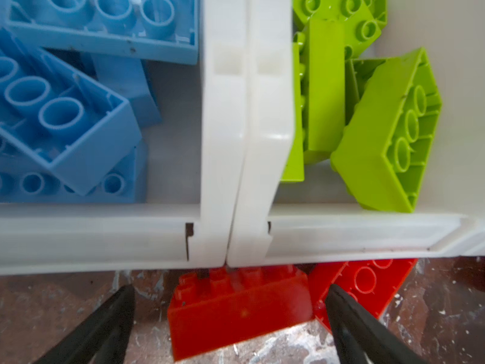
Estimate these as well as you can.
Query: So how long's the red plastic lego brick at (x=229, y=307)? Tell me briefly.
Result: Around 6.3 cm, longest side.
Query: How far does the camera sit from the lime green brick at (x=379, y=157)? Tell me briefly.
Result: Somewhere near 7.0 cm.
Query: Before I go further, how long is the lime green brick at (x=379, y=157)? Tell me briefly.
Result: Looks like 6.8 cm.
